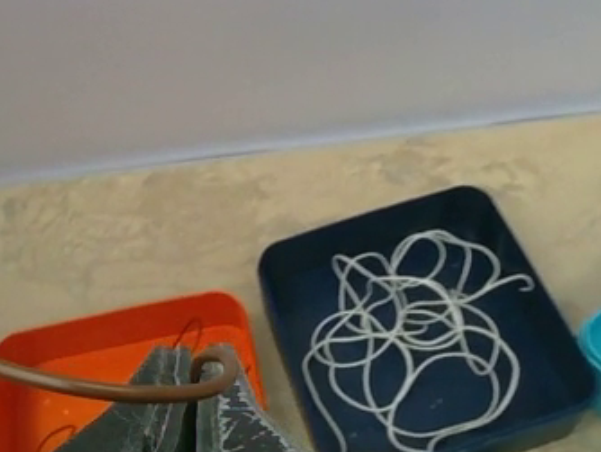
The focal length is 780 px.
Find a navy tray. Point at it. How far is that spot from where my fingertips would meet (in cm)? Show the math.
Where the fingertips would meet: at (197, 361), depth ≈ 14.8 cm
Navy tray: at (558, 380), depth ≈ 54.3 cm
Ahead = object depth - fingertip depth = 54.3 - 14.8 = 39.5 cm
Right of the fingertips ≈ 23.3 cm
Down from the fingertips ≈ 8.1 cm
Straight-line distance = √(ahead² + right² + down²) = √(39.5² + 23.3² + 8.1²) = 46.6 cm
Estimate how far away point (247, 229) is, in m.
0.65
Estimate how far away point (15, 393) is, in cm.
57.4
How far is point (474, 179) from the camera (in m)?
0.65
